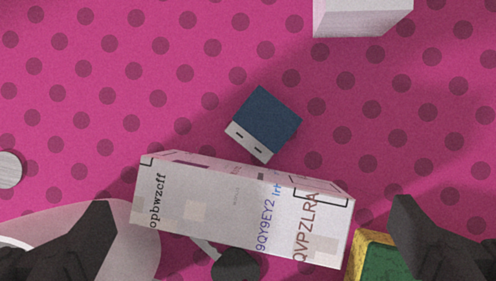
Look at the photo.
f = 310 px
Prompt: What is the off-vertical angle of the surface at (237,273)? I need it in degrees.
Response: 90 degrees.

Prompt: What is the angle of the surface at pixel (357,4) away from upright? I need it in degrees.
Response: 90 degrees.

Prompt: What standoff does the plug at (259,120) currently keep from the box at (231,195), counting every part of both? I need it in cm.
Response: 0.3 centimeters.

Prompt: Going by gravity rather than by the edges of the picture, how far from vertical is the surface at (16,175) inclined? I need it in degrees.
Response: 90 degrees.

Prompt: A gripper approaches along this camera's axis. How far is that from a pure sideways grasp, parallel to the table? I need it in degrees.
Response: 86 degrees.

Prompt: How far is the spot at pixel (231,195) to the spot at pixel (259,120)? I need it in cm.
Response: 5.5 centimeters.

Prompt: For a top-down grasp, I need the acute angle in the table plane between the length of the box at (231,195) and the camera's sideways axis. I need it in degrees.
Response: 11 degrees.

